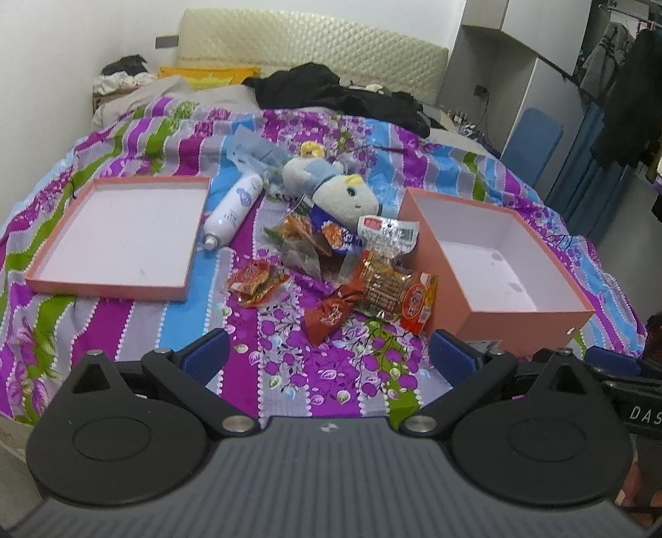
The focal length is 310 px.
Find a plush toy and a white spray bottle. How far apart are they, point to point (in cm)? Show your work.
Plush toy: pixel (346, 197), depth ≈ 57.8 cm
White spray bottle: pixel (219, 228), depth ≈ 50.5 cm
Gap across the image ≈ 22.9 cm
Depth gap = 57.8 - 50.5 = 7.3 cm
Total distance = √(gap across the image² + depth gap²) = √(22.9² + 7.3²) = 24.0 cm
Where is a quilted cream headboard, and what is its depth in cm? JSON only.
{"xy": [214, 38], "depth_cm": 149.4}
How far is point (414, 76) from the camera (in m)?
1.818
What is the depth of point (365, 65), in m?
1.751
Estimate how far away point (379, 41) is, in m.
1.655
